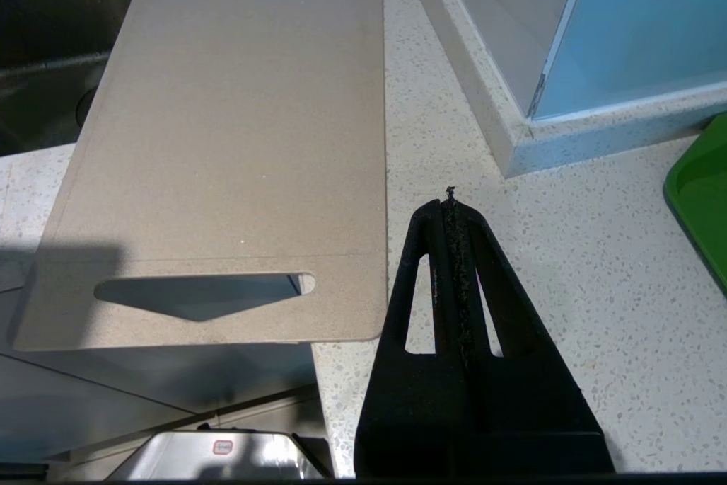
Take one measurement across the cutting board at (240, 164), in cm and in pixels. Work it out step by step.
True size ≈ 25.5 cm
Endpoints: (69, 166), (384, 163)
Apparent size = sqrt((384 - 69)^2 + (166 - 163)^2) = 315 px
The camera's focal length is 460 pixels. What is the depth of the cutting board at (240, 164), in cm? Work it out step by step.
Depth = focal length * true size / apparent size = 460 * 25.5 / 315 = 37.2 cm
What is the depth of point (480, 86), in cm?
35.7
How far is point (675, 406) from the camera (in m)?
0.28
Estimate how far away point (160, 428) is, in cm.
102.3
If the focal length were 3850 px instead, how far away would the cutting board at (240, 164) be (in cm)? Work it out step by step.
Depth = focal length * true size / apparent size = 3850 * 25.5 / 315 = 311.7 cm
